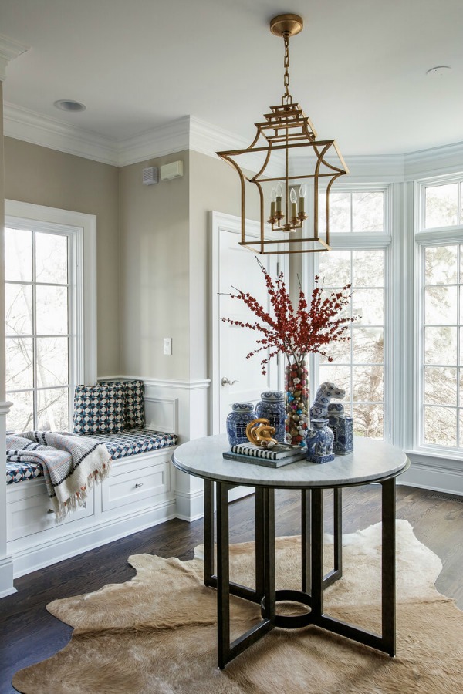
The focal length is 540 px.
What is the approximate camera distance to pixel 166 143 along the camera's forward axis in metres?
3.99

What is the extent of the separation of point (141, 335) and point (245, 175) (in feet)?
5.24

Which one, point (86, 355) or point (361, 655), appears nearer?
point (361, 655)

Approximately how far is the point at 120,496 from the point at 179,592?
39.1 inches

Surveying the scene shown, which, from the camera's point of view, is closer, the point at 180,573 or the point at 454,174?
the point at 180,573

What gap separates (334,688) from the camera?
1.98 m

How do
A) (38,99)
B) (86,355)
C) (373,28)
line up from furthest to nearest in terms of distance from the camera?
1. (86,355)
2. (38,99)
3. (373,28)

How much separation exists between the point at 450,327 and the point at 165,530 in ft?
9.20

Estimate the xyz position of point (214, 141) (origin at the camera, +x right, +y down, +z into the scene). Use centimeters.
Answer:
(-12, -153, 404)

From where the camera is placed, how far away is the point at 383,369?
479 centimetres

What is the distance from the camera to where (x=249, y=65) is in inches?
119

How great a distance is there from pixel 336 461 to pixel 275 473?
0.33 m

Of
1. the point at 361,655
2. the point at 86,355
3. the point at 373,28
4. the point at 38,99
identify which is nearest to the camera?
the point at 361,655

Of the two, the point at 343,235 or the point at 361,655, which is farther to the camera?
the point at 343,235

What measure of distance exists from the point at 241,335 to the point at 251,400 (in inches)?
21.8

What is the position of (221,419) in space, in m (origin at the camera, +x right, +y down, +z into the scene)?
(-0.08, 0.55, 4.14)

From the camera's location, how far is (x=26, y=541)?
9.87 feet

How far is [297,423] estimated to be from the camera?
2.30 meters

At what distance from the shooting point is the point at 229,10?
8.23 feet

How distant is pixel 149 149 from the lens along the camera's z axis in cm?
410

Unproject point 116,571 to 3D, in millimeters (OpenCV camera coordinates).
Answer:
(-631, 1233, 2998)

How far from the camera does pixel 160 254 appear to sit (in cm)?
407

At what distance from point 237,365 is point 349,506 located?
136 cm
